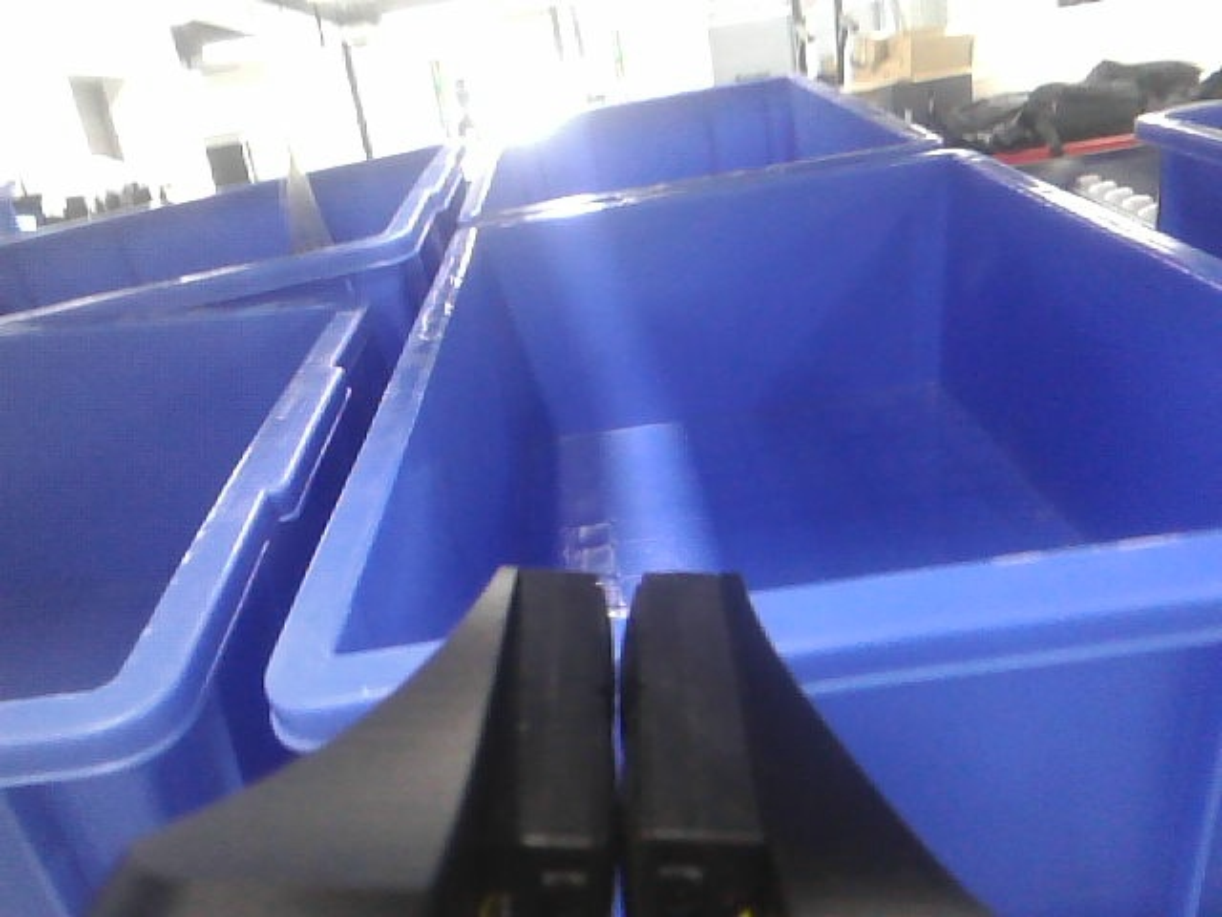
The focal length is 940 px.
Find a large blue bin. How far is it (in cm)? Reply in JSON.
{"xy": [770, 123], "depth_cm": 103.0}
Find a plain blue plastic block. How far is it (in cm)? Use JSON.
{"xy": [214, 249], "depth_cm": 85.4}
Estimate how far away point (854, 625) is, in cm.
22.4
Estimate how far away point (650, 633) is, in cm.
10.2
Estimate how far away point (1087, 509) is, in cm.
48.9
